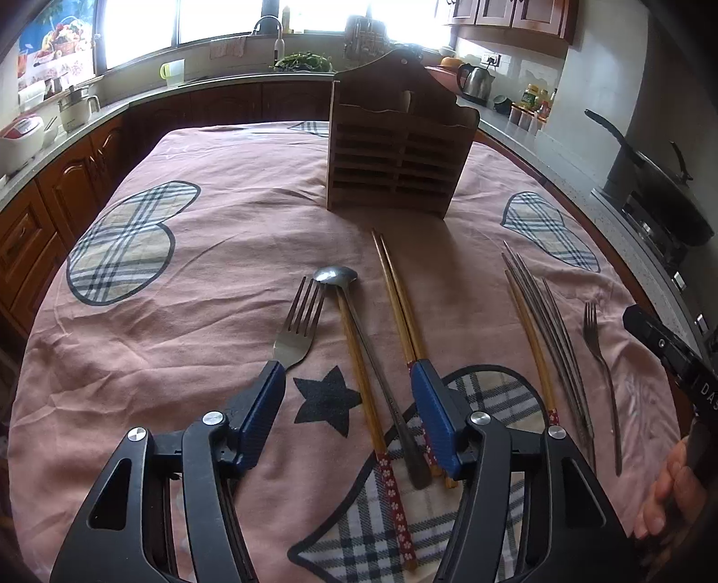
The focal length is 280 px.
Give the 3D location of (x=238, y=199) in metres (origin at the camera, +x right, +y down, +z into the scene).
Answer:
(-0.119, -0.105, 0.279)

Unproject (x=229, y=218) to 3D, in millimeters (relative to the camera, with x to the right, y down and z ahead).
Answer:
(-116, -77, 255)

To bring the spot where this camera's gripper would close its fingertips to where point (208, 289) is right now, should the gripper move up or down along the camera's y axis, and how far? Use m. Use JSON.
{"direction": "up", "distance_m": 0.039}

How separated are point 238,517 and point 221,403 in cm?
7.0

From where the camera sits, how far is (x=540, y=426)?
0.15 metres

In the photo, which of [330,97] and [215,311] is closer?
[215,311]

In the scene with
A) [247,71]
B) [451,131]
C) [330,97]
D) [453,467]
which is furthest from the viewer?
[247,71]

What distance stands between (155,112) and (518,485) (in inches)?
63.98

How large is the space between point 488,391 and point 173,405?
208 millimetres

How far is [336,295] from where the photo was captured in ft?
0.69

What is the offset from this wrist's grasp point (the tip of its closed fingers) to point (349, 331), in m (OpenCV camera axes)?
(0.003, -0.010, 0.057)

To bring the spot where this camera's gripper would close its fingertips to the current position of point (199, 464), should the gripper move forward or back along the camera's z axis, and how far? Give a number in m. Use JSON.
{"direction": "back", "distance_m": 0.078}

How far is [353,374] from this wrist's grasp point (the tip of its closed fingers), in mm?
43

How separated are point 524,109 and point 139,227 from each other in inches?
51.78

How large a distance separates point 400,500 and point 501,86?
1.77 m

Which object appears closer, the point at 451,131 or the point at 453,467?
the point at 453,467

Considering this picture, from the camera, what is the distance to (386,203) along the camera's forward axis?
29.2 centimetres

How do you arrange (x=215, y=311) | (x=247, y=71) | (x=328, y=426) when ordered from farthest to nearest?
1. (x=247, y=71)
2. (x=215, y=311)
3. (x=328, y=426)

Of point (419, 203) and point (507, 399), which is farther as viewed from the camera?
point (419, 203)

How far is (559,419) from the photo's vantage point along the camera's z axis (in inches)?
6.08

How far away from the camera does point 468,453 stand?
0.07 metres

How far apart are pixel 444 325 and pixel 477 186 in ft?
1.00

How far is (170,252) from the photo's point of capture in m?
0.21

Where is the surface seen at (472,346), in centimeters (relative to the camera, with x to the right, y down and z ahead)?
(9.6, 3.9, 19.2)

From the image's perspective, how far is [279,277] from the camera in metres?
0.21

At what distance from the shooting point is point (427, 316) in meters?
0.21

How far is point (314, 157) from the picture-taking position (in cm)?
37.0
